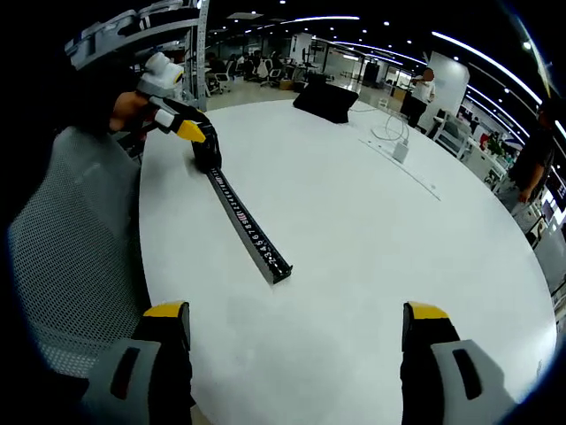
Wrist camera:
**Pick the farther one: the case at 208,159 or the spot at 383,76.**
The spot at 383,76 sits farther back.

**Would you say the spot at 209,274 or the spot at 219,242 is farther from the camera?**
Probably the spot at 219,242.

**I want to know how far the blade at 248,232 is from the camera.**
It's about 235mm away.

